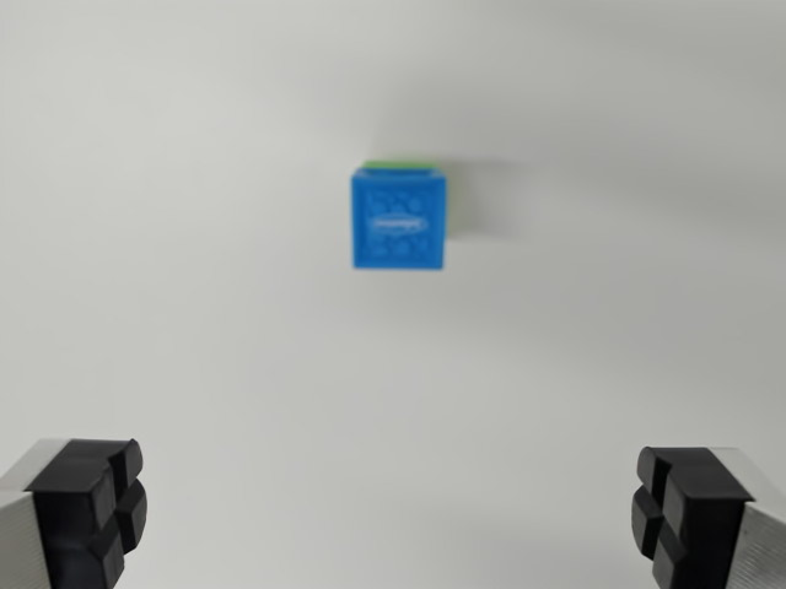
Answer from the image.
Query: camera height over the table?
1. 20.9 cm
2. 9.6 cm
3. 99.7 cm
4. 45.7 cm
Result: 4.
